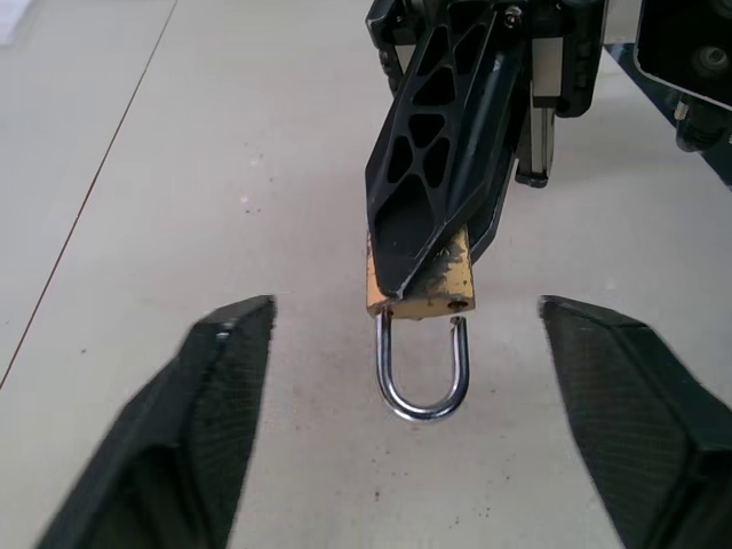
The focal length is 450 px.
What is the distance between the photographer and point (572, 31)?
0.108 meters

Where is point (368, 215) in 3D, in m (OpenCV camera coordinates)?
(0.001, -0.013, 0.097)

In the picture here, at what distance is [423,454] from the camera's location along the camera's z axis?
0.171 m

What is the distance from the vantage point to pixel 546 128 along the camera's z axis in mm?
136

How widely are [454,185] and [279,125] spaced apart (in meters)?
0.252

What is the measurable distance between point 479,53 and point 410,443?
136mm

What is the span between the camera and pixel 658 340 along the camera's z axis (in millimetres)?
70

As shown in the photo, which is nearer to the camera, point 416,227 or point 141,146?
point 416,227

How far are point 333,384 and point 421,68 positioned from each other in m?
0.127

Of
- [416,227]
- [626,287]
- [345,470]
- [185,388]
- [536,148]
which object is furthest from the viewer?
[626,287]

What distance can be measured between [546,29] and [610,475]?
10.0 centimetres

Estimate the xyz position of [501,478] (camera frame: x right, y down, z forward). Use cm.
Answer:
(4.9, 7.4, 16.3)

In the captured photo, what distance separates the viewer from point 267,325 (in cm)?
10.2

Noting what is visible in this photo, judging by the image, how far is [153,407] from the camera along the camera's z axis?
0.202ft

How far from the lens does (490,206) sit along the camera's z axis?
10.5cm

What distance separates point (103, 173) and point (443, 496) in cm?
28.1

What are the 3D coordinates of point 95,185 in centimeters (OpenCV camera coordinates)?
(-17.3, -5.8, 28.6)

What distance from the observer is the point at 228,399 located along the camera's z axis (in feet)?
0.234

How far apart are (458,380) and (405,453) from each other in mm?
90

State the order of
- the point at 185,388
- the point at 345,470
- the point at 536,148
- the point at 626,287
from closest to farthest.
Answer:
the point at 185,388, the point at 536,148, the point at 345,470, the point at 626,287

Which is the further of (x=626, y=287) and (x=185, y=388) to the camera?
(x=626, y=287)

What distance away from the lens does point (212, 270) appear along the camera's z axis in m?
0.236

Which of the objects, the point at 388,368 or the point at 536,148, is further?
the point at 536,148
